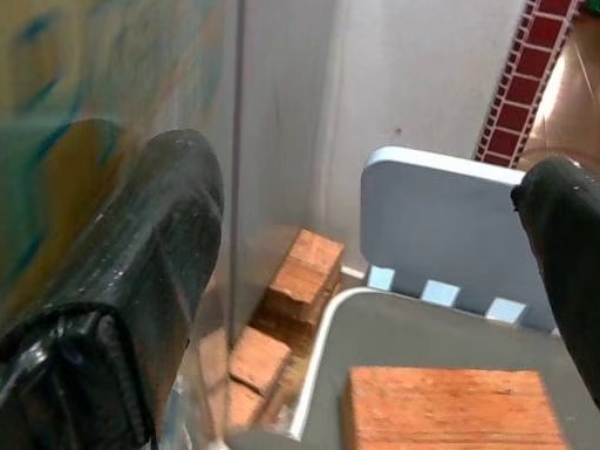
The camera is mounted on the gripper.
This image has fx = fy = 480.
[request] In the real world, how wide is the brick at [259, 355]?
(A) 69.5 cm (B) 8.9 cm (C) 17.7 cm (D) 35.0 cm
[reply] B
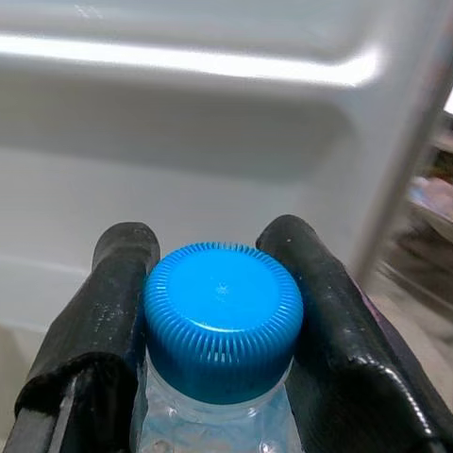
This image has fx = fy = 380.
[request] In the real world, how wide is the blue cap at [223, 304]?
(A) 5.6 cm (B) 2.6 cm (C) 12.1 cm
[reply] B
